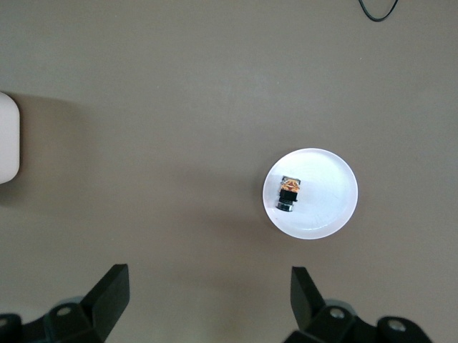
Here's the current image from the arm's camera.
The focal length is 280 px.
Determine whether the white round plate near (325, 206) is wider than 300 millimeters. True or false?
False.
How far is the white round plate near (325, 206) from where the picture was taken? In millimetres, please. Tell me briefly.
562 millimeters or so.
